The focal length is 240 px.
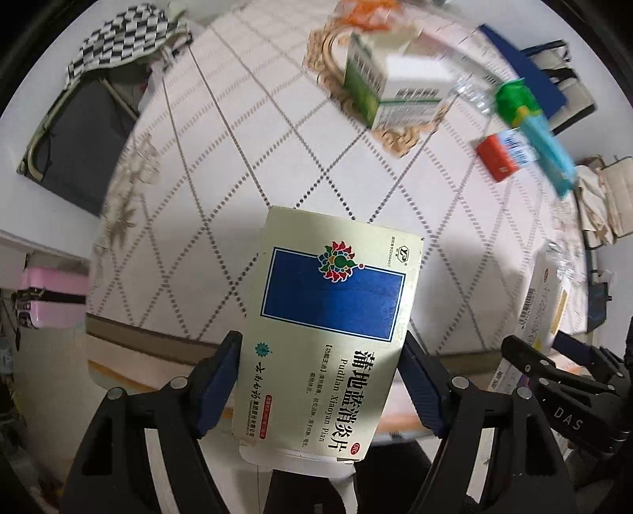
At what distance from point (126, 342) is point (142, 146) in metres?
0.241

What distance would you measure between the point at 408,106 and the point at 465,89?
18.0cm

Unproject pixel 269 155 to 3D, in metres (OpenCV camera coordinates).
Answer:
(-0.050, -0.112, 0.221)

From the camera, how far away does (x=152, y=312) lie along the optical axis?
18.5 cm

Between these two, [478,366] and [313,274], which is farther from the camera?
[478,366]

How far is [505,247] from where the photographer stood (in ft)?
0.698

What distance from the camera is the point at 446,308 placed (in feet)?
0.653

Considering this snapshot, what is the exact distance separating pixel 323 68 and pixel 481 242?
11.17 inches

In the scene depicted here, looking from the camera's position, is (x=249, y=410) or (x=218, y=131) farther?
(x=218, y=131)

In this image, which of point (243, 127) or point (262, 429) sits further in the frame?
point (243, 127)

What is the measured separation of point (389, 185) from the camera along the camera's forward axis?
0.216 m

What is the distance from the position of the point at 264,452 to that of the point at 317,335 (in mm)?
78

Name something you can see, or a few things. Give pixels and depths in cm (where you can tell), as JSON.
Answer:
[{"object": "patterned table", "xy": [205, 197], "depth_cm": 21.1}, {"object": "pink case", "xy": [52, 297]}, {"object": "blue panel", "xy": [332, 292], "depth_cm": 9.8}]

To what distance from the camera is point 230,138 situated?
225mm

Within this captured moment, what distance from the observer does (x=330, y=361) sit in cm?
9.6

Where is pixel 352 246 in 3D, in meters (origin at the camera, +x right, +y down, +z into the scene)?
(0.013, -0.008, 0.098)

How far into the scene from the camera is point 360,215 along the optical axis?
0.680 feet

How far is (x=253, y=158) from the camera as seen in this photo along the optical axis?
0.723ft
